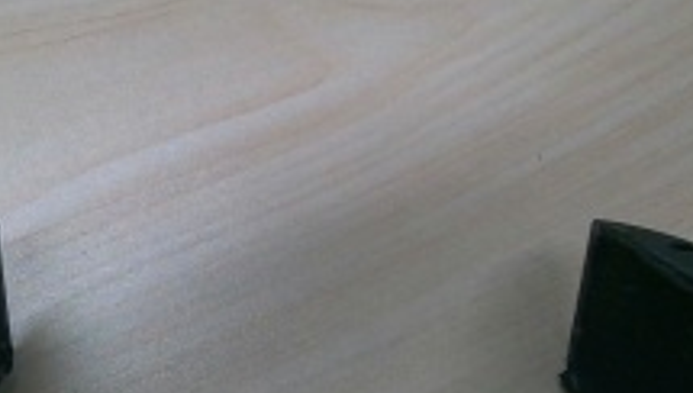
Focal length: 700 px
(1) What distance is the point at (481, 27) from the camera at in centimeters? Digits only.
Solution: 13.9
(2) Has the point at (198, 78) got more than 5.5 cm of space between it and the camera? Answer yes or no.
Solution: Yes
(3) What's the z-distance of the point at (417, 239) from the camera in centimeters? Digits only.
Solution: 11.4
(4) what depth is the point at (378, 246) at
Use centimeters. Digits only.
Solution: 11.2
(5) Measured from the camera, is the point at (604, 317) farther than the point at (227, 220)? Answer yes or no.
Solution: No
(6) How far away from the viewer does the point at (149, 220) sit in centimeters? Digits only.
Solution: 10.9
